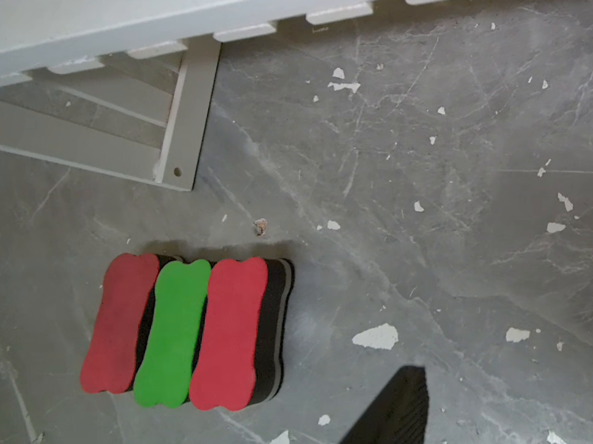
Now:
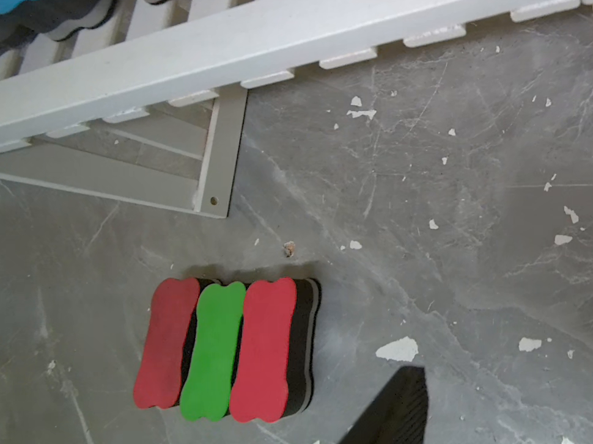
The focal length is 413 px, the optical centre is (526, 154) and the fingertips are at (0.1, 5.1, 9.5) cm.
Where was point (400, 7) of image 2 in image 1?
out of view
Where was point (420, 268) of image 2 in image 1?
[402, 252]
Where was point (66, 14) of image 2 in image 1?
out of view
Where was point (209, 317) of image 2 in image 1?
[170, 297]
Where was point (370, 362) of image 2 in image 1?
[345, 349]
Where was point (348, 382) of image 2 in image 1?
[321, 370]
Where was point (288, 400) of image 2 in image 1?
[255, 387]
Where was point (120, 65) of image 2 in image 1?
[71, 5]
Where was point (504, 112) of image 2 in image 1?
[497, 92]
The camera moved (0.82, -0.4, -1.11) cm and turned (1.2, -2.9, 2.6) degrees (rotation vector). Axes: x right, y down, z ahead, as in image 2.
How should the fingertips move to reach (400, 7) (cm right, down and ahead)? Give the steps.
Same point in image 1: out of view, so can't triangulate
Estimated depth ~ 11.7 cm
Right of the camera ~ -3.6 cm
Down from the camera ~ -3.9 cm
From the fingertips = (right, down, depth) - fingertips = (-3.6, -3.9, 11.7) - (0.1, 5.1, 9.5) = (-3.7, -9.0, 2.2) cm
Between the fingers? no
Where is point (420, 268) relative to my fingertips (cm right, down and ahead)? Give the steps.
Same point in image 1: (402, 252)
Lens distortion: small
Corrected for the turn = (402, 252) rotated by (-1.2, 2.9, -2.6) degrees = (429, 265)
Disparity in x = 429 - 420 = 9 px, too small to triangulate
Estimated depth ~ 24.5 cm
Right of the camera ~ -6.3 cm
Down from the camera ~ 6.3 cm
From the fingertips = (right, down, depth) - fingertips = (-6.3, 6.3, 24.5) - (0.1, 5.1, 9.5) = (-6.4, 1.2, 15.0) cm
Between the fingers? no
